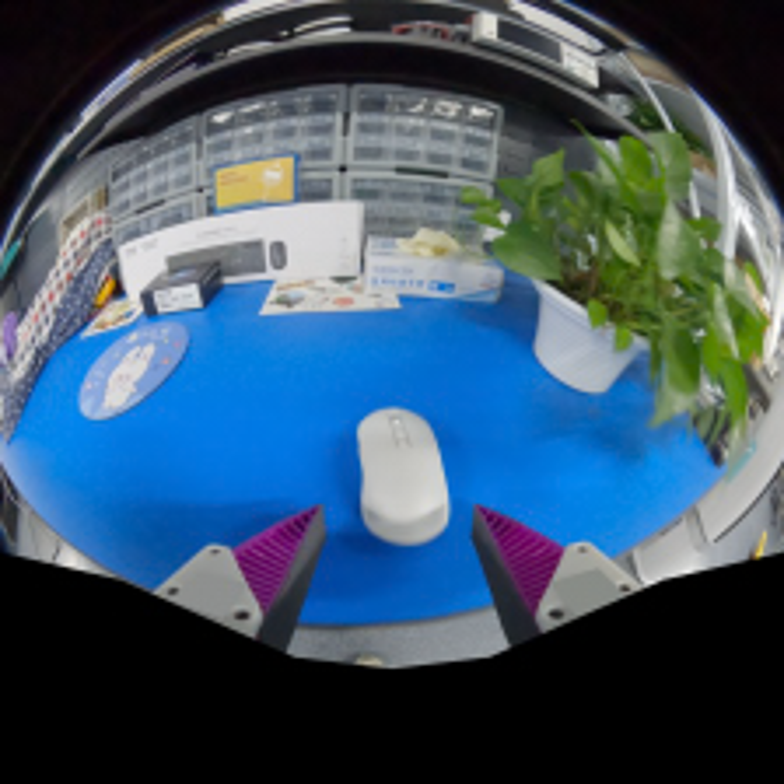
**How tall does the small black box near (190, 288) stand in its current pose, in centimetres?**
about 5 centimeters

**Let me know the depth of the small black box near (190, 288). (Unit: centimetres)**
about 39 centimeters

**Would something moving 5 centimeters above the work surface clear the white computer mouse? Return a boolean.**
true

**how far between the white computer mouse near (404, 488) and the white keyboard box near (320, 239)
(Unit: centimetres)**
about 43 centimeters

